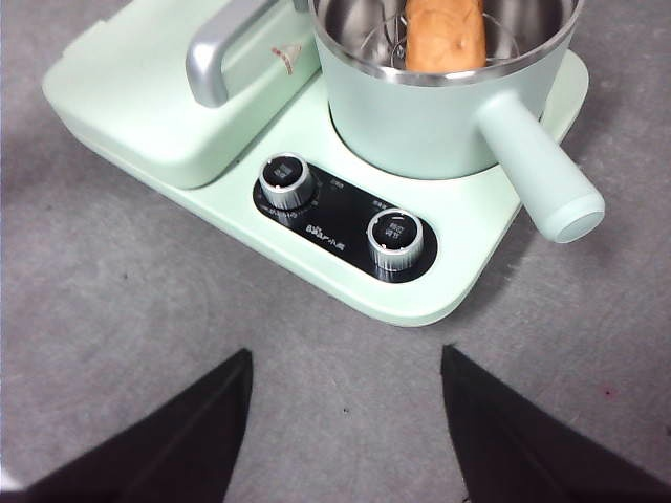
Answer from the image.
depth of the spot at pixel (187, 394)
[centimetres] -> 9.6 centimetres
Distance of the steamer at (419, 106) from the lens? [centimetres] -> 26.2 centimetres
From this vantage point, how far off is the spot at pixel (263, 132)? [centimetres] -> 35.7 centimetres
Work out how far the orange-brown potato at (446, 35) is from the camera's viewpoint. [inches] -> 10.9 inches
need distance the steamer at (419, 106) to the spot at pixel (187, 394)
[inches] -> 8.3 inches
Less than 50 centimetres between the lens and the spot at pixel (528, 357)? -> Yep
